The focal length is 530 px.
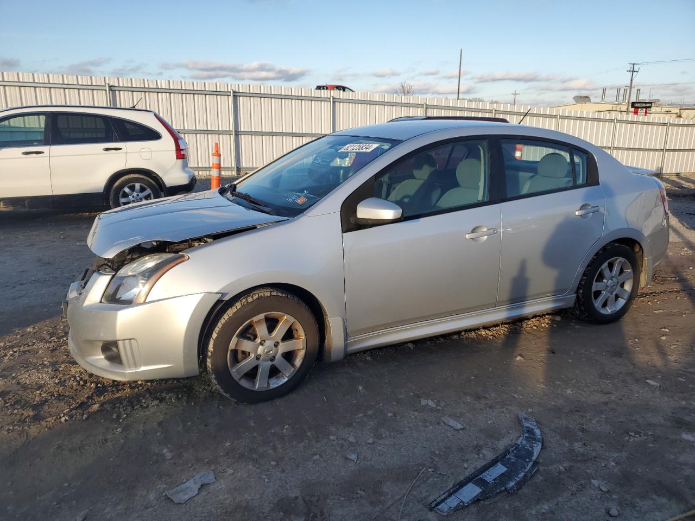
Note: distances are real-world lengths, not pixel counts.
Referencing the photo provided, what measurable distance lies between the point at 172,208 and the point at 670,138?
24.0m

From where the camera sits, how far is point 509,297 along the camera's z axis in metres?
4.05

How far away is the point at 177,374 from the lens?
3.08 metres

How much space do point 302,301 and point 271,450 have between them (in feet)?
2.96

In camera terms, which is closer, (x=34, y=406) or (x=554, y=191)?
(x=34, y=406)

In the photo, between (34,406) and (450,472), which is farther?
(34,406)

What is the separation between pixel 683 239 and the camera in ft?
27.6

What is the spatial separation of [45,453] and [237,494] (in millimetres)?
1097

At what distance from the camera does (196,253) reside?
3.02 meters

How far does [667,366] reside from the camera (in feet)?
13.0

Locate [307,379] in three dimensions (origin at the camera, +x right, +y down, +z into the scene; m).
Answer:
(-0.27, 0.81, 3.62)

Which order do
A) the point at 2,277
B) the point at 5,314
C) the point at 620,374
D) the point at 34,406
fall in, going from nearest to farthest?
the point at 34,406 → the point at 620,374 → the point at 5,314 → the point at 2,277

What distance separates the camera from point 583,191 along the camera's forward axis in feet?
14.1

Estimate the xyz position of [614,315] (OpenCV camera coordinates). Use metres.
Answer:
(2.35, 0.48, 4.67)

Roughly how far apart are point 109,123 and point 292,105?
8409mm

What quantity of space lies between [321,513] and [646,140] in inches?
933

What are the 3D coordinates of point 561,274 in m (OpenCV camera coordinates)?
(1.72, 0.12, 4.27)

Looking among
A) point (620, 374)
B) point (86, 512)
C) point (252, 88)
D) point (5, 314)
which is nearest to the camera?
point (86, 512)

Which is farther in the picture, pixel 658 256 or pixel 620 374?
pixel 658 256

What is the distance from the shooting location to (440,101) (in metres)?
17.8

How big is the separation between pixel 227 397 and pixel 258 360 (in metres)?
0.29

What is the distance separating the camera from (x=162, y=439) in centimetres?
293

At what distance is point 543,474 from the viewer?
2.70 m
